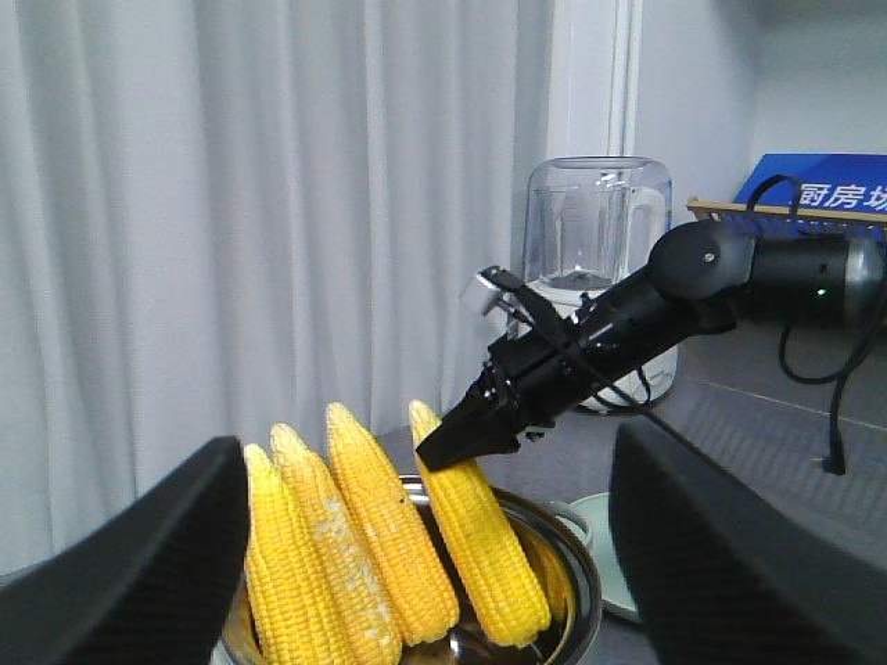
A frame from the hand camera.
> Turn this picture upside down. Is the bright yellow husked cob at (358, 592) then on the left or right of the yellow corn cob at (506, 596)?
(A) left
(B) right
(B) right
> Nudging the yellow corn cob at (506, 596) sideways with fingers on its right side in the camera's view: toward the gripper or away from the gripper?
(A) toward the gripper
(B) away from the gripper
(A) toward the gripper
